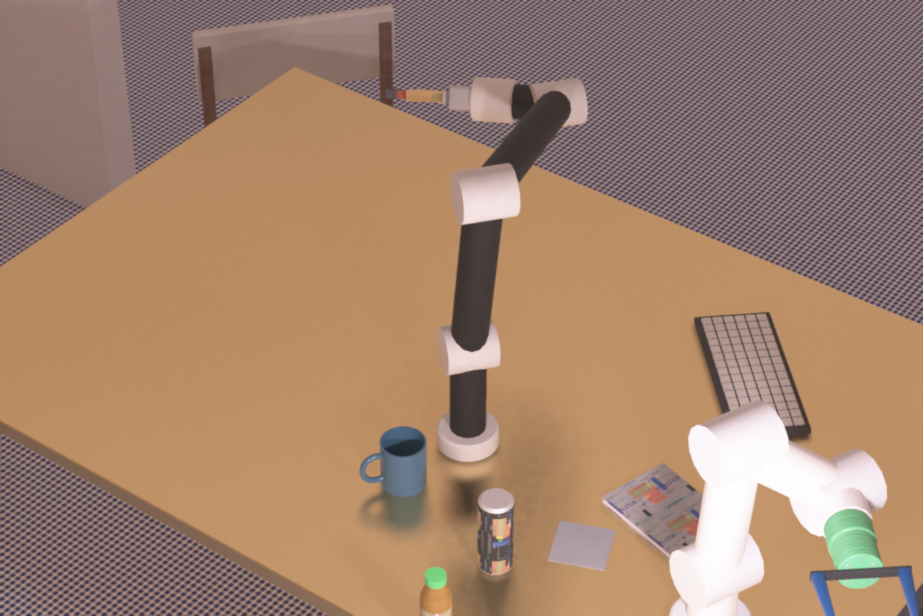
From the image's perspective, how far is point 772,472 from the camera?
2.896m

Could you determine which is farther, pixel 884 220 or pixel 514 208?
pixel 884 220

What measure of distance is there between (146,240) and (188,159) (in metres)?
0.257

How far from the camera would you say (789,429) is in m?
3.481

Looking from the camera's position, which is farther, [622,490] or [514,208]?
[622,490]

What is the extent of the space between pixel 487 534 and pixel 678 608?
11.66 inches

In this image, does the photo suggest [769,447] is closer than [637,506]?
Yes

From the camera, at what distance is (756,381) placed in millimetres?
3566

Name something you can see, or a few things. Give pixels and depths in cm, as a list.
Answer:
- bottle (435, 594): 305.6 cm
- can (495, 531): 318.4 cm

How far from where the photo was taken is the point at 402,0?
621.7 centimetres

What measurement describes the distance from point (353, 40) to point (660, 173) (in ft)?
4.109

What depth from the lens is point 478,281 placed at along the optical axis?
10.441ft

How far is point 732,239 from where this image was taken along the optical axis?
5334 mm

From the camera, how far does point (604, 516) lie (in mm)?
3344

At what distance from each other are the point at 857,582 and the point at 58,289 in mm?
1573

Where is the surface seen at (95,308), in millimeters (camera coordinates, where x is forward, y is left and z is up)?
(3740, 626, -1)

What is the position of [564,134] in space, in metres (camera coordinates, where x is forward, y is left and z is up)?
(5.687, -0.269, 0.451)

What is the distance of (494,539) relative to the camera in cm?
319.4
